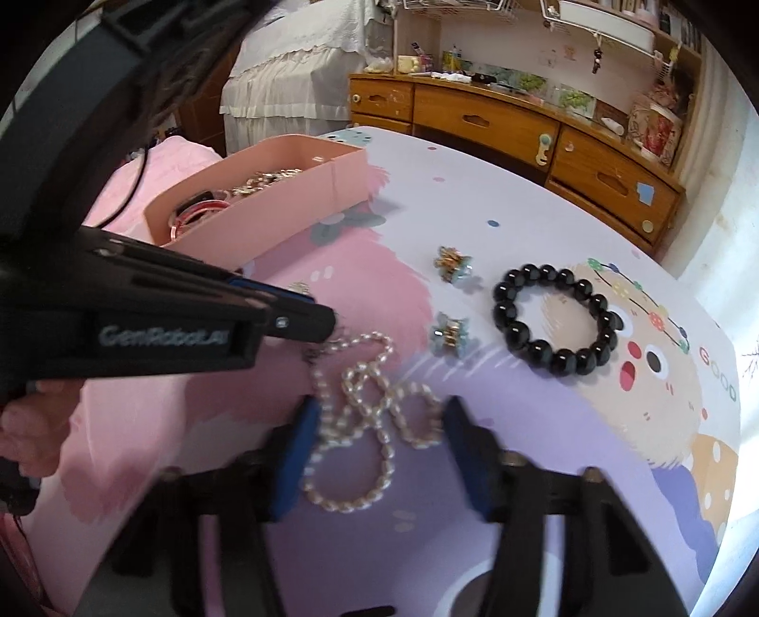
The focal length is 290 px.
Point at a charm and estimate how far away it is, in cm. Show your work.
Pixel: (449, 332)
Opposite edges: (431, 330), (468, 339)
Size in the image = √((468 - 431)² + (339 - 330)²) = 38 px
True size ≈ 2.0 cm
Depth = focal length × true size / size in the image = 290 × 2.0 / 38 = 15.3 cm
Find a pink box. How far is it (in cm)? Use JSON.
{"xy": [330, 185], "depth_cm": 20.5}
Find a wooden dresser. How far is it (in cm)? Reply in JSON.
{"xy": [583, 161], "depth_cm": 49.0}
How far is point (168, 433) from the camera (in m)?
0.115
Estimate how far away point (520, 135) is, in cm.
58.0
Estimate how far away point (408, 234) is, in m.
0.210
